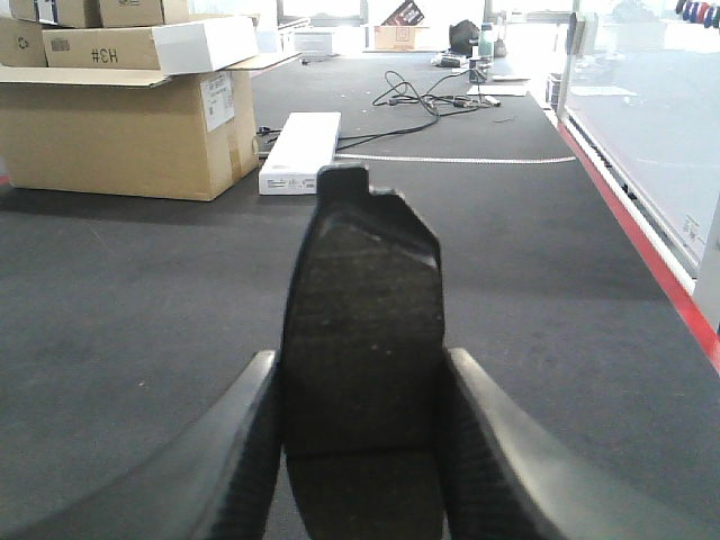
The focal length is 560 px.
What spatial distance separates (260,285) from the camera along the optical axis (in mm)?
752

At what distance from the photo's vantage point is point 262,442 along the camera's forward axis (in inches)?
3.87

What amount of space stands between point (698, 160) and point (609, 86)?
1.801ft

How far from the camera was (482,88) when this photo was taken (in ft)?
6.728

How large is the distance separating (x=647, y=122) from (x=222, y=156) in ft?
2.478

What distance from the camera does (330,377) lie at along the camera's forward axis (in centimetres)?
11.8

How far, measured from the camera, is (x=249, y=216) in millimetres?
975

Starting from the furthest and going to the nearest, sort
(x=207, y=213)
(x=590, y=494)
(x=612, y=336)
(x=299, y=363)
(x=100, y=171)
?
(x=100, y=171) → (x=207, y=213) → (x=612, y=336) → (x=299, y=363) → (x=590, y=494)

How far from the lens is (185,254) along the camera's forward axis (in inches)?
33.15

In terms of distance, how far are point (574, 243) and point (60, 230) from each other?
0.826 m

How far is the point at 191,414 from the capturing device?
52.7cm

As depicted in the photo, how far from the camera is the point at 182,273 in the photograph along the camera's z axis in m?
0.786

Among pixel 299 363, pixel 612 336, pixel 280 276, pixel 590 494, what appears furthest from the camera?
pixel 280 276

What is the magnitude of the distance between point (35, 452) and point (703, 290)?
74.3 cm

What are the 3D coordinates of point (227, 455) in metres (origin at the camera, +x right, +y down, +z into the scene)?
(-0.019, 0.029, 0.081)

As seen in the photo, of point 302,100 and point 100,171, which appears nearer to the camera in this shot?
point 100,171

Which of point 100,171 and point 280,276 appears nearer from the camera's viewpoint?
point 280,276

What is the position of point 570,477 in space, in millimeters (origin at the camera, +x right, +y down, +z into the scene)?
(28, 30, 74)

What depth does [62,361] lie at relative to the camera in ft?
1.991

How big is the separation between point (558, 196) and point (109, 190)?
844mm

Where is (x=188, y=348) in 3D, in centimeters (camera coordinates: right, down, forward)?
(-18.9, 10.7, 62.4)

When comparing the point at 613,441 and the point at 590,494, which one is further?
the point at 613,441

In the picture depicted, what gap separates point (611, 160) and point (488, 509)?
121.2 centimetres
